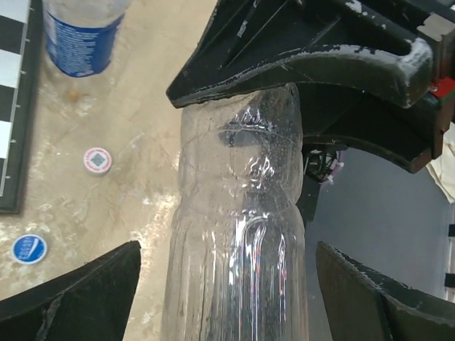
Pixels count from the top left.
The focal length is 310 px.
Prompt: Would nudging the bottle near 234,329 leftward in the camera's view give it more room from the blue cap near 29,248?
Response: no

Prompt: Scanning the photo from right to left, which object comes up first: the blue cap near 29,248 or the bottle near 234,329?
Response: the bottle

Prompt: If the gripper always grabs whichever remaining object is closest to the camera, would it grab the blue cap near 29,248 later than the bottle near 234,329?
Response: yes

